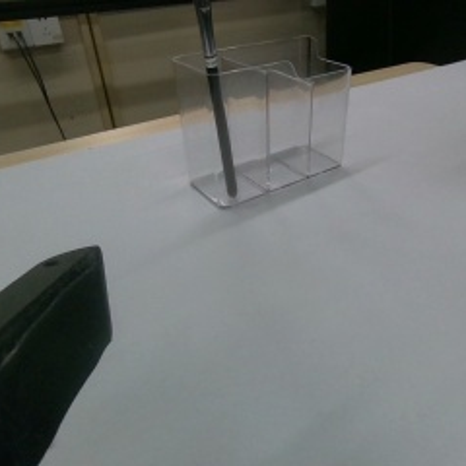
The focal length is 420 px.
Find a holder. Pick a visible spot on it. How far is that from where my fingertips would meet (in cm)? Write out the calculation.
Where the fingertips would meet: at (302, 261), depth ≈ 11.4 cm
Holder: at (284, 86), depth ≈ 29.6 cm
Forward = object depth - fingertip depth = 29.6 - 11.4 = 18.2 cm
Right of the fingertips ≈ 0.3 cm
Down from the fingertips ≈ -11.1 cm
Total distance = √(forward² + right² + down²) = √(18.2² + 0.3² + (-11.1)²) = 21.3 cm
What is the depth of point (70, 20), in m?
1.265
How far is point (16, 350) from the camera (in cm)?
6.0
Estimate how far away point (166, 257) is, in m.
0.276
